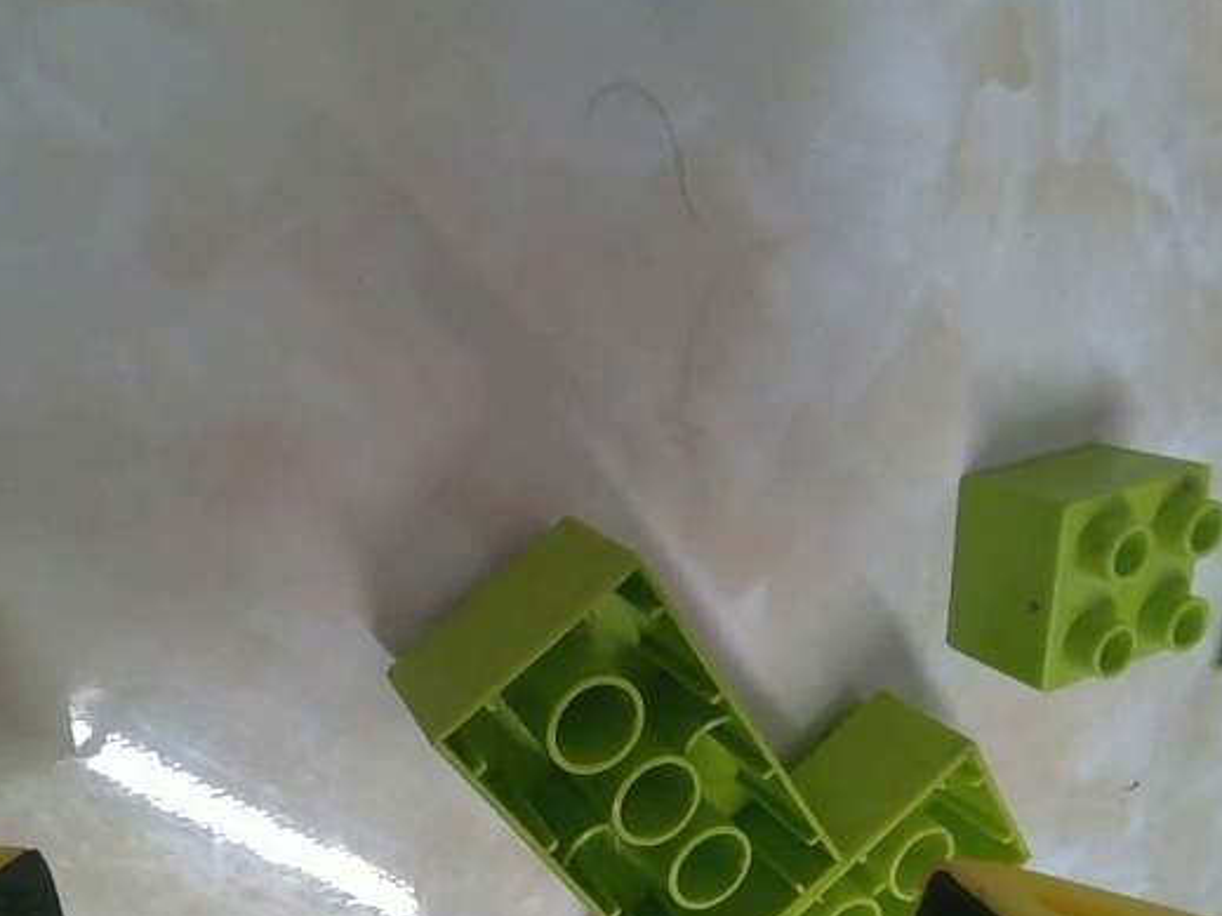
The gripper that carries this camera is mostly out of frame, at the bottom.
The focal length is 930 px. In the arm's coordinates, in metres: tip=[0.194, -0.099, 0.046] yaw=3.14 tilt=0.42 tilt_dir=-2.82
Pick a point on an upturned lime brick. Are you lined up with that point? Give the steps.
Upturned lime brick: at (620, 778)
Going straight down, the gripper lands at: (375, 733)
Offset right in the image ≈ 0.026 m
Offset up in the image ≈ -0.001 m
Image right, in the arm's axes = (cos(yaw), sin(yaw)) = (cos(3.14), sin(3.14)) = (-1.000, 0.002)
Image up, in the arm's axes = (-sin(yaw), cos(yaw)) = (-0.002, -1.000)
Move = offset right · image right + offset up · image up = 0.026 · (-1.000, 0.002) + (-0.001) · (-0.002, -1.000) = (-0.026, 0.001) m
New position = tip + move = (0.194, -0.099) + (-0.026, 0.001) = (0.168, -0.098) m
Distance to move = √((-0.026)² + 0.001²) = 0.026 m
Lined up (within 0.02 m)? 0.026 ≥ 0.02, so no
